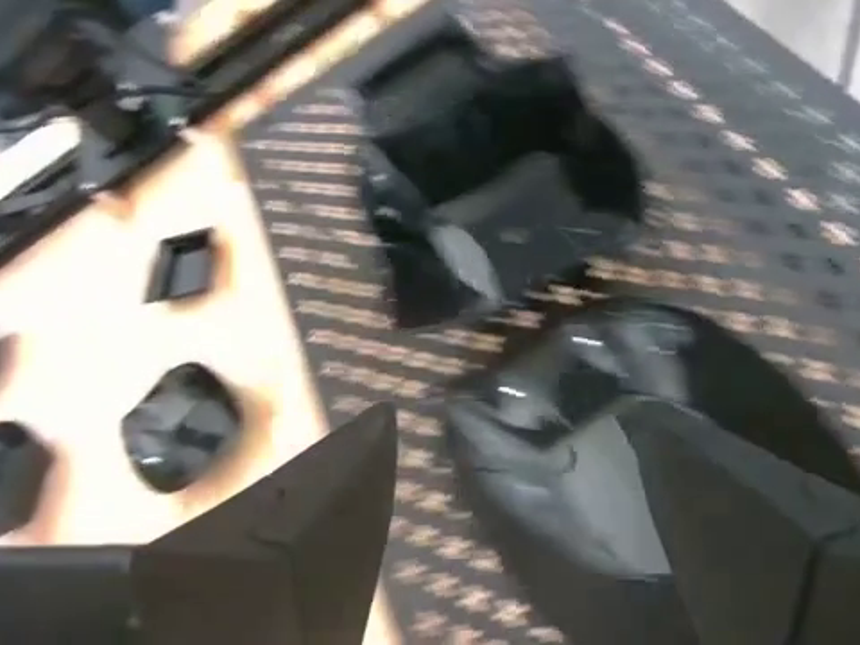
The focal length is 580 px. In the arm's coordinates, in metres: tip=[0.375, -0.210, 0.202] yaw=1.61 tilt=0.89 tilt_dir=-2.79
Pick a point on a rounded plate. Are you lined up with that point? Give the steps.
Rounded plate: pixel (584, 488)
Spot straight below the gripper: (577, 480)
Offset right in the image ≈ 0.001 m
Offset up in the image ≈ -0.002 m
Image right, in the arm's axes = (cos(yaw), sin(yaw)) = (cos(1.61), sin(1.61)) = (-0.039, 0.999)
Image up, in the arm's axes = (-sin(yaw), cos(yaw)) = (-0.999, -0.039)
Move = offset right × image right + offset up × image up = 0.001 × (-0.039, 0.999) + (-0.002) × (-0.999, -0.039) = (0.002, 0.001) m
New position = tip + move = (0.375, -0.210) + (0.002, 0.001) = (0.377, -0.209) m
Length of the move = √(0.002² + 0.001²) = 0.002 m
Lined up (within 0.02 m)? 0.002 < 0.02, so yes
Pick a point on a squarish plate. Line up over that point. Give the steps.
Squarish plate: pixel (482, 133)
Spot straight below the gripper: (577, 480)
Offset right in the image ≈ -0.024 m
Offset up in the image ≈ 0.128 m
Image right, in the arm's axes = (cos(yaw), sin(yaw)) = (cos(1.61), sin(1.61)) = (-0.039, 0.999)
Image up, in the arm's axes = (-sin(yaw), cos(yaw)) = (-0.999, -0.039)
Move = offset right × image right + offset up × image up = -0.024 × (-0.039, 0.999) + 0.128 × (-0.999, -0.039) = (-0.127, -0.029) m
New position = tip + move = (0.375, -0.210) + (-0.127, -0.029) = (0.248, -0.239) m
Length of the move = √((-0.127)² + (-0.029)²) = 0.130 m
Lined up before the move (within 0.02 m)? 0.130 ≥ 0.02, so no
